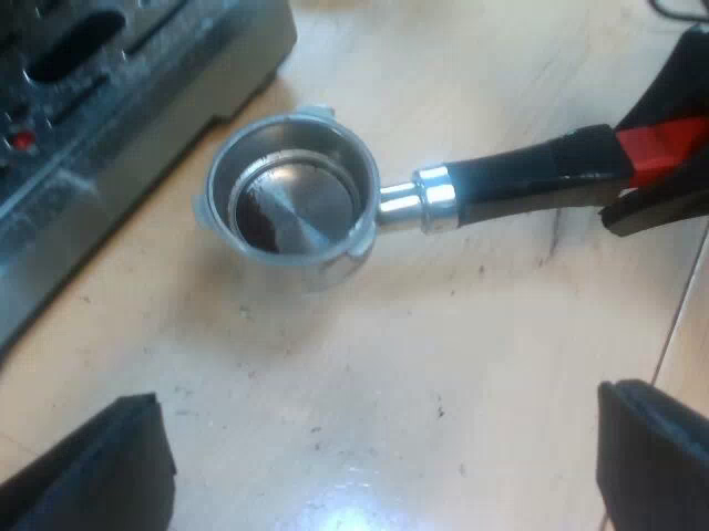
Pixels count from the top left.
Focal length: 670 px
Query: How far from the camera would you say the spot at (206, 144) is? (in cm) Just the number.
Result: 35.1
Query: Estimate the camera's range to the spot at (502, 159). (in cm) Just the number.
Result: 26.0
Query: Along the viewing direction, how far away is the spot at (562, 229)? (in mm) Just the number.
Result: 358
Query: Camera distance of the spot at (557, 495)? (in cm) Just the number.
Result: 28.8
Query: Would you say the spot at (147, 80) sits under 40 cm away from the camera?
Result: Yes.
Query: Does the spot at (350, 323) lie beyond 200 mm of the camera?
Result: Yes.
